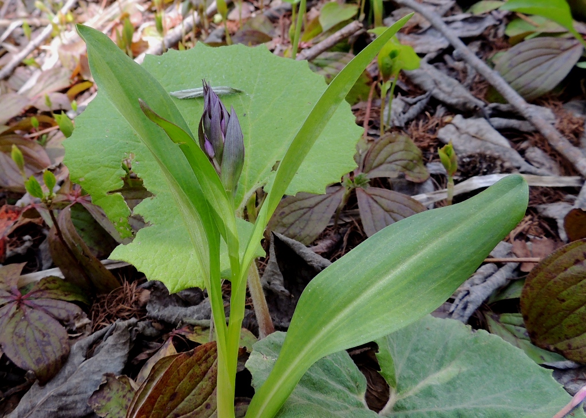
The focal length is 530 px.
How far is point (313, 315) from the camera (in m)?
0.153
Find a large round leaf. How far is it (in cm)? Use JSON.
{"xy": [262, 135], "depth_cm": 21.2}
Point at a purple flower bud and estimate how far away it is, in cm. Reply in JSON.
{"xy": [221, 139], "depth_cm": 15.4}
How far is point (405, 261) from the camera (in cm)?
15.1
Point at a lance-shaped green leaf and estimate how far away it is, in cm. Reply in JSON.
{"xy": [391, 283], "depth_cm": 15.0}
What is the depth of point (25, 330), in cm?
20.4
